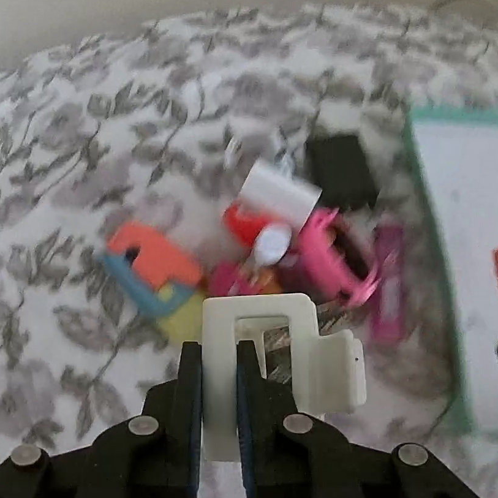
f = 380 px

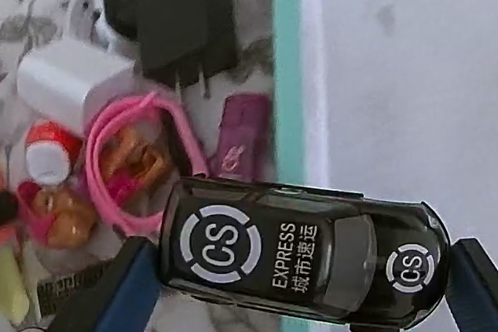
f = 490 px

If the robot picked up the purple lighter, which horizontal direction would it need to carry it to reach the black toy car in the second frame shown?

right

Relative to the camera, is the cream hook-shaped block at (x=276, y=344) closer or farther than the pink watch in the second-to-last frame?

closer

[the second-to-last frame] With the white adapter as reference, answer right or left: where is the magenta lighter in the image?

right

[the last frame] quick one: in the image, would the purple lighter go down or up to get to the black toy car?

down

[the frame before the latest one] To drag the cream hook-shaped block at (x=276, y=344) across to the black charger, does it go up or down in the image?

up

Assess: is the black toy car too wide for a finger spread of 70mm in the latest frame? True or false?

false

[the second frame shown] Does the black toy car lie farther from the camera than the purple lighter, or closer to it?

closer

